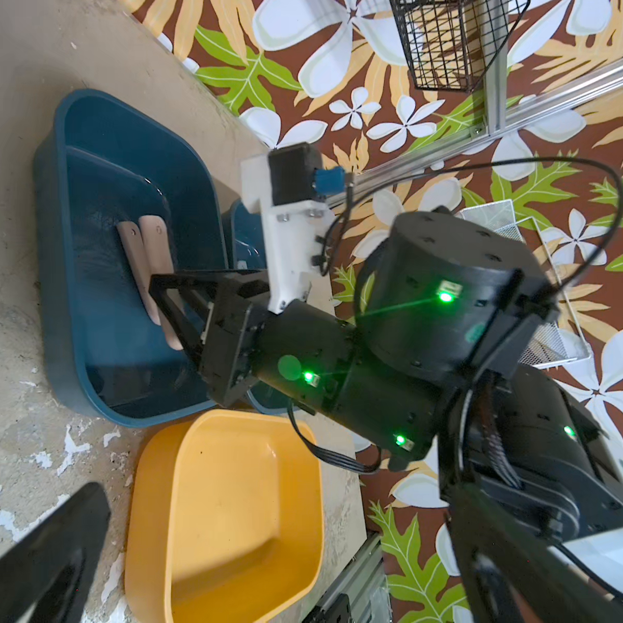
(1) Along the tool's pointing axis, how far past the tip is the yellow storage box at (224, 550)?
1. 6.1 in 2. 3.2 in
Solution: 1
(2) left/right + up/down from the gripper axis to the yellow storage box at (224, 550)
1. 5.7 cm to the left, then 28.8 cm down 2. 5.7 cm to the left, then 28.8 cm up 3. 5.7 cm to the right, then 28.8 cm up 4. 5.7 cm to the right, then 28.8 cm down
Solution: 1
